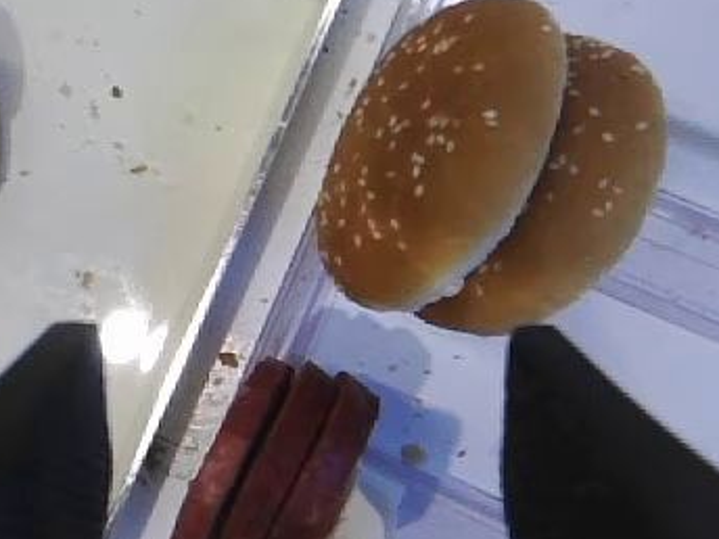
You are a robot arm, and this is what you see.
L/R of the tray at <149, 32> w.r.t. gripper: Left.
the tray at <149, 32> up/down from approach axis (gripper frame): 2.1 cm down.
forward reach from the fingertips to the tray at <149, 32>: 22.0 cm.
